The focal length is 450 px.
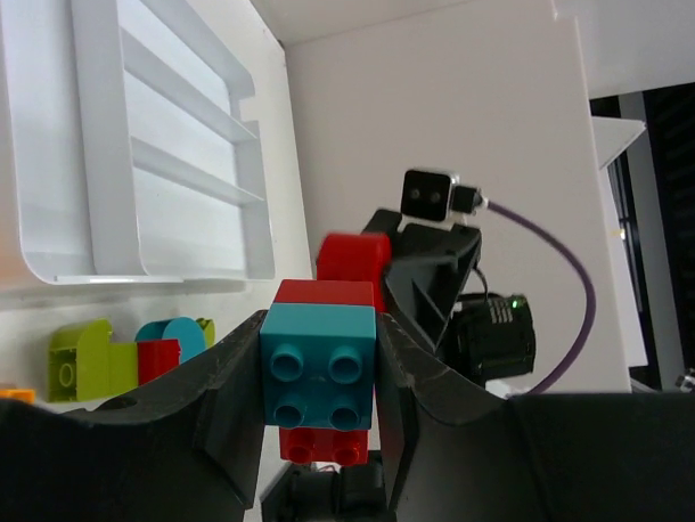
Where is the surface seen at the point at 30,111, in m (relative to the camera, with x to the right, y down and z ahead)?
(-0.194, -0.091, 0.271)

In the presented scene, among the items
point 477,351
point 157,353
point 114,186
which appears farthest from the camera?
point 477,351

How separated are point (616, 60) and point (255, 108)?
0.952m

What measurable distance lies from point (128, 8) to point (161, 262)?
0.722 ft

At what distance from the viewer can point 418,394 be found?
0.078 meters

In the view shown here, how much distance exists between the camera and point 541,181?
814 millimetres

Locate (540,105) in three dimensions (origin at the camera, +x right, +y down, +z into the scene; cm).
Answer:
(35.3, -28.4, 81.8)

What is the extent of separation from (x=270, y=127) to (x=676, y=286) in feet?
12.345

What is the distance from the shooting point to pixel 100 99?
0.306 m

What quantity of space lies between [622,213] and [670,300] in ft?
2.465

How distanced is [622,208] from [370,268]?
388.7cm

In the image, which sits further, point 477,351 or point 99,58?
point 477,351

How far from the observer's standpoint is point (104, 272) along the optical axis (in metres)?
0.300

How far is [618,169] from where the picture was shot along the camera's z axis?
347.0 cm

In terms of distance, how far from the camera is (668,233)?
3.387 m

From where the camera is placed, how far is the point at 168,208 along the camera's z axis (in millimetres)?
402

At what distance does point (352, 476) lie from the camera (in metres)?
0.549

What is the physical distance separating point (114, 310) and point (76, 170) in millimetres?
100

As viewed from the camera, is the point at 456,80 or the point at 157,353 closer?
the point at 157,353

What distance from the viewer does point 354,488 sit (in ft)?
1.758

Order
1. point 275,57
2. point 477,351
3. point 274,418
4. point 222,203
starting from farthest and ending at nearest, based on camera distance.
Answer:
1. point 275,57
2. point 222,203
3. point 477,351
4. point 274,418

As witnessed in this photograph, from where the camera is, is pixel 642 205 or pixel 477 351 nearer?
pixel 477 351

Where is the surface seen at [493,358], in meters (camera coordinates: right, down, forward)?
(0.124, 0.082, 0.374)
